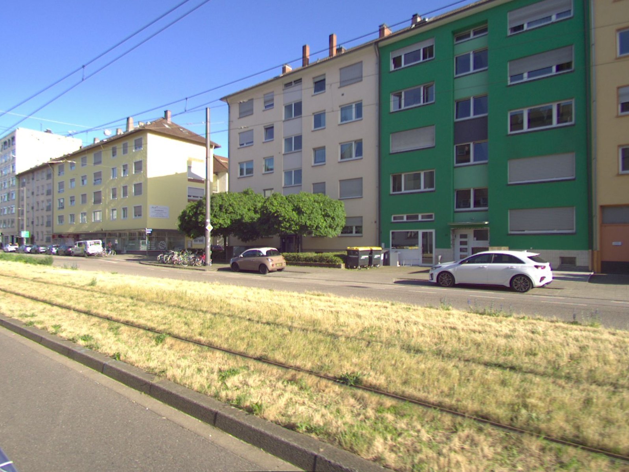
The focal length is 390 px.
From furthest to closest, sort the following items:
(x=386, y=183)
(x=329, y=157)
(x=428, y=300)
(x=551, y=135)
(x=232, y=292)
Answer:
1. (x=329, y=157)
2. (x=386, y=183)
3. (x=551, y=135)
4. (x=428, y=300)
5. (x=232, y=292)

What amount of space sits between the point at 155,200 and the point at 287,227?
28734mm

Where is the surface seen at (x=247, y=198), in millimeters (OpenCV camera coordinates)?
(-5533, -2960, 31969)

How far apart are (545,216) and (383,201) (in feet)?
31.6

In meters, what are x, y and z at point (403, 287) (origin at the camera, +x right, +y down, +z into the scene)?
(3.38, 1.93, 15.37)

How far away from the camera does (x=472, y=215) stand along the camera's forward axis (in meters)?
25.0

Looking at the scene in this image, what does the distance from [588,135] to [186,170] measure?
1713 inches

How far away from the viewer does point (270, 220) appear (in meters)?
26.6

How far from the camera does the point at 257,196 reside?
107 ft

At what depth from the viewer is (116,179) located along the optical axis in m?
51.4

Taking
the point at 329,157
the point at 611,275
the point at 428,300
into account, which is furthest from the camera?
the point at 329,157

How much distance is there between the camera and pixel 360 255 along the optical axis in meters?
23.9

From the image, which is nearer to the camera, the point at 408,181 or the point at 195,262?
the point at 195,262

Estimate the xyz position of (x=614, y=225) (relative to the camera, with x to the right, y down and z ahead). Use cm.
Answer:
(1489, -49, 2081)

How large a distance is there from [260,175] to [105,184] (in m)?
30.6

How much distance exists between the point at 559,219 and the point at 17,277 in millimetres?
25636

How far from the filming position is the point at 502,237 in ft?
77.5

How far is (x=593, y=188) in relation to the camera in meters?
21.2

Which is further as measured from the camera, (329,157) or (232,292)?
(329,157)

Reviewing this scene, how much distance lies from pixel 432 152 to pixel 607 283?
41.6 ft

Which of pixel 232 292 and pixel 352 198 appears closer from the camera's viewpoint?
pixel 232 292

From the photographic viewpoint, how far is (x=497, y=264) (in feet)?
49.5

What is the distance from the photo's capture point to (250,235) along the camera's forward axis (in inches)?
1232
